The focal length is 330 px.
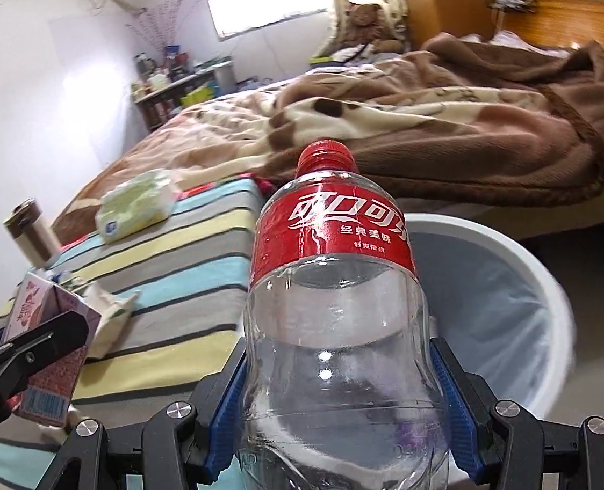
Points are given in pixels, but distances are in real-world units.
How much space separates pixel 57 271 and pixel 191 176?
0.34 m

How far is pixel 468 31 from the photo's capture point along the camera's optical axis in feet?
4.75

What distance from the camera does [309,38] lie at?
227.5 centimetres

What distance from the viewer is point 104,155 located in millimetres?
1825

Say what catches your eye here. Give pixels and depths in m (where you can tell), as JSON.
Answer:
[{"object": "carton", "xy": [52, 386]}, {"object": "empty clear cola bottle", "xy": [336, 336]}, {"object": "bin", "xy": [534, 277], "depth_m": 0.198}]

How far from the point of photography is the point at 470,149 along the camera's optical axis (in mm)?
485

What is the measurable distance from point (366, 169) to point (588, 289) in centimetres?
75.4

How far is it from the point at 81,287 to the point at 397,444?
39.0cm

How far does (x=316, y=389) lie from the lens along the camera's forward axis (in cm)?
8.0

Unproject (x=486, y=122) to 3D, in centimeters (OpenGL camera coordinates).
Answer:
(38.2, 26.8, -59.1)

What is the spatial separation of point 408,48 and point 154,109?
2019 millimetres

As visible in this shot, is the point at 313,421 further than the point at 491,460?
Yes

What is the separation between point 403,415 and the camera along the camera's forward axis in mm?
74

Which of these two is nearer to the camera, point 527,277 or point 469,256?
point 527,277

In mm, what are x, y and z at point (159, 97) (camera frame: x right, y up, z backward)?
(-1147, 1160, -2262)

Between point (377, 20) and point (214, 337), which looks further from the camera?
point (377, 20)

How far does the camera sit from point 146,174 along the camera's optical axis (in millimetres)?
472

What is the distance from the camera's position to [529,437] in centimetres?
5.3
